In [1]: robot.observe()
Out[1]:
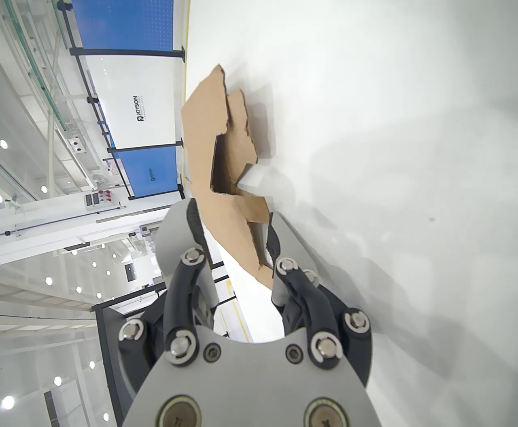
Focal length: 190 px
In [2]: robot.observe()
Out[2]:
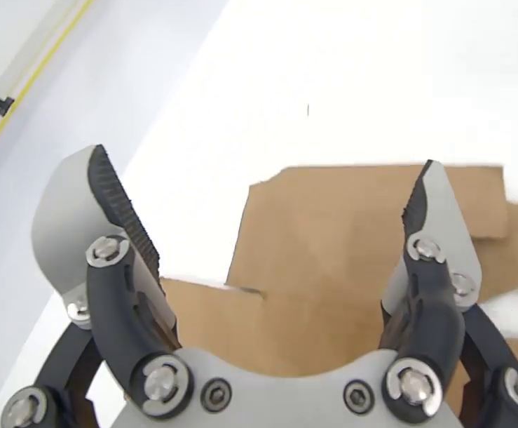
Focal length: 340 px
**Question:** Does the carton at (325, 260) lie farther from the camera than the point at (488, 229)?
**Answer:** yes

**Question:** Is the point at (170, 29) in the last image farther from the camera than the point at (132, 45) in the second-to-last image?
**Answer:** no

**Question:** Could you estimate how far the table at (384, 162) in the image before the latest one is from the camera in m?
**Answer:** roughly 0.06m

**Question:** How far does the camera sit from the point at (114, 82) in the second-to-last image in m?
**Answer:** roughly 2.19m

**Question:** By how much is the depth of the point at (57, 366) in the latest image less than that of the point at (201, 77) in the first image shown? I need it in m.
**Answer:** 0.08m

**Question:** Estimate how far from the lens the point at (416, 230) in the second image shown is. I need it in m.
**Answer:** roughly 0.10m

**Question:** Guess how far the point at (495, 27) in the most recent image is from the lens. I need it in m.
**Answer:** roughly 0.18m

